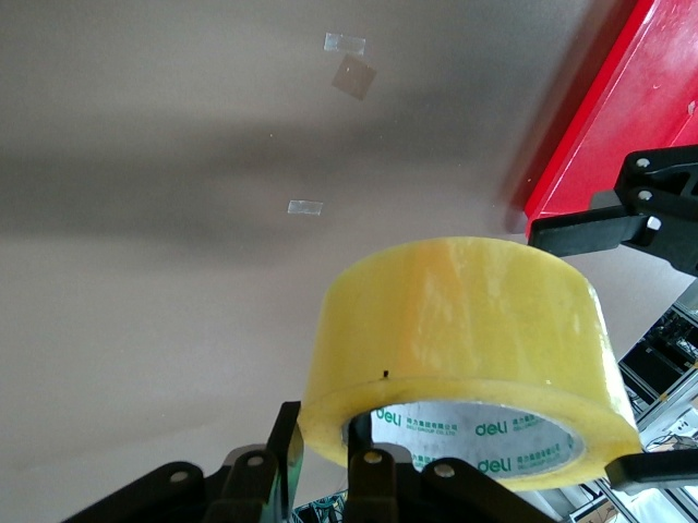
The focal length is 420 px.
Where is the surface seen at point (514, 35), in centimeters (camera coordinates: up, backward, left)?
(19.2, -34.8, -13.4)

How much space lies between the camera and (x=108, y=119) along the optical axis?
0.255m

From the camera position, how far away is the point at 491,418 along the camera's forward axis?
18.0 centimetres

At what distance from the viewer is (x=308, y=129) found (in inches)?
12.51

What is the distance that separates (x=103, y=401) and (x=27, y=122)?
267 millimetres

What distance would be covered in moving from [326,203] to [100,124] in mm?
176

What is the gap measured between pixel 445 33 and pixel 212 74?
17.7 cm

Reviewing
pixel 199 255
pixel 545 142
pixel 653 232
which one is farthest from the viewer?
pixel 545 142

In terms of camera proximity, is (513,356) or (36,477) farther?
(36,477)

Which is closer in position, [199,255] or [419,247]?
[419,247]

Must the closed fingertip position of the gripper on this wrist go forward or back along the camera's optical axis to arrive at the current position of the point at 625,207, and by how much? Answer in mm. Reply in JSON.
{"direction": "forward", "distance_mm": 82}

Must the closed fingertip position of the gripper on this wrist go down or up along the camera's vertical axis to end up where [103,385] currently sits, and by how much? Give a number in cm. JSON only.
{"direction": "down", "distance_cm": 4.7}

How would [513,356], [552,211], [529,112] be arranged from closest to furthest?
1. [513,356]
2. [529,112]
3. [552,211]

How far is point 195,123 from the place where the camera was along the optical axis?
27.9cm

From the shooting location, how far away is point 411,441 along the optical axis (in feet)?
0.591

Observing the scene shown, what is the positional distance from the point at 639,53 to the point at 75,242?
534 mm

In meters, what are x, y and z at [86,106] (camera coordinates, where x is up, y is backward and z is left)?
(0.094, -0.246, 0.156)

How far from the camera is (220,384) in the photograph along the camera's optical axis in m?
0.456

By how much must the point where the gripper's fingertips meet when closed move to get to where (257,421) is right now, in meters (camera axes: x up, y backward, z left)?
(-0.134, -0.370, 0.109)

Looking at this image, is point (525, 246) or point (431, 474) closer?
point (431, 474)

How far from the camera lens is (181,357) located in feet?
1.331

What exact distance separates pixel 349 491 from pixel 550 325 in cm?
6.8

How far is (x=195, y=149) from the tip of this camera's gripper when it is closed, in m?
0.213

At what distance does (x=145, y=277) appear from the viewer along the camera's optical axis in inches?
13.15

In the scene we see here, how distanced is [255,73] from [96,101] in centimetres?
9.7

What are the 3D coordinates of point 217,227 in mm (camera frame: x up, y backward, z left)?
(31, -336, 107)

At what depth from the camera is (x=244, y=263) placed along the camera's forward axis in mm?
370
